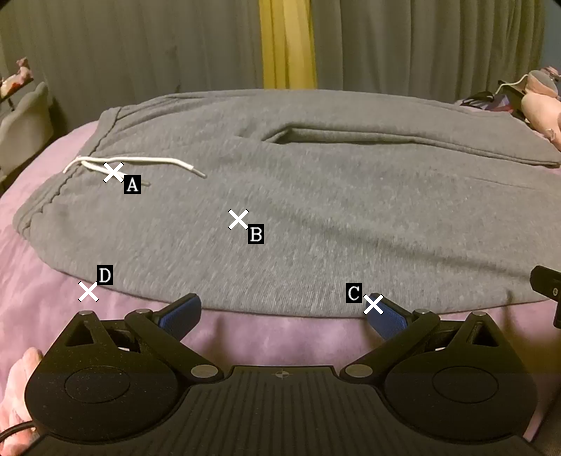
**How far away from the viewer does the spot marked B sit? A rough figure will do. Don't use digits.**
two hundred thirty-two millimetres

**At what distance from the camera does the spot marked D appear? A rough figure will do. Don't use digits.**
one hundred eighty-four millimetres

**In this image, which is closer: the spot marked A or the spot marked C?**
the spot marked C

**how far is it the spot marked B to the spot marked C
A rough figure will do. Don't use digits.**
one hundred forty-five millimetres

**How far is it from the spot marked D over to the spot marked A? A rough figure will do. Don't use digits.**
one hundred ninety millimetres

